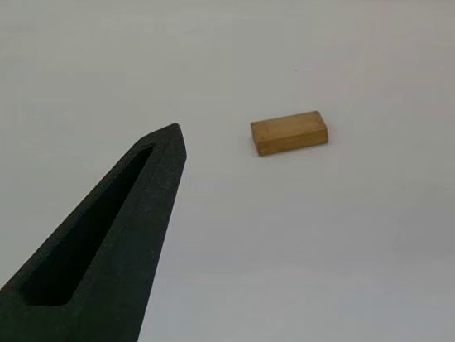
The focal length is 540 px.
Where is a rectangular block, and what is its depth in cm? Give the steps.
Position in the image: (292, 132)
Opposite edges: (254, 139), (325, 125)
Size in pixels = sqrt((325 - 254)^2 + (139 - 125)^2) = 72 px
Real size: about 6.0 cm
Distance = focal length * real size / size in pixels = 540 * 6.0 / 72 = 45.0 cm
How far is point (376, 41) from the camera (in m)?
0.588
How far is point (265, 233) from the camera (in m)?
0.387
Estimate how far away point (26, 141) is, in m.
0.464
